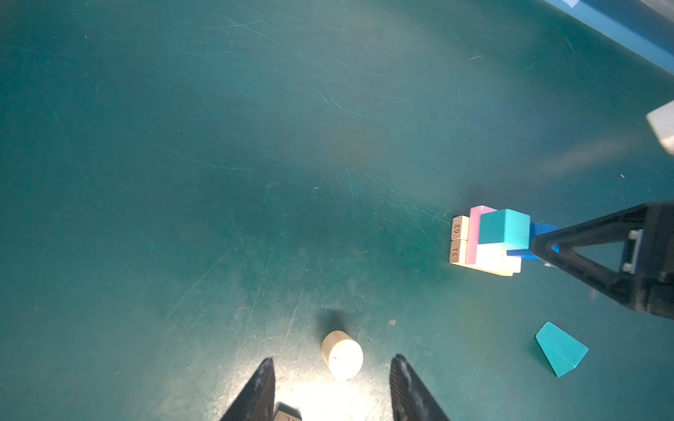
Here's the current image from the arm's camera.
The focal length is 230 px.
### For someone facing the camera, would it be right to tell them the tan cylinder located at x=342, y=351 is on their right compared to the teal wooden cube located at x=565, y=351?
yes

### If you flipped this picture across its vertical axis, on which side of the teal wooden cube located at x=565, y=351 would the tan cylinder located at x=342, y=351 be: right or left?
right

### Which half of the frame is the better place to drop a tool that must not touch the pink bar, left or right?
left

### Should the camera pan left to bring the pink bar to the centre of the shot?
no

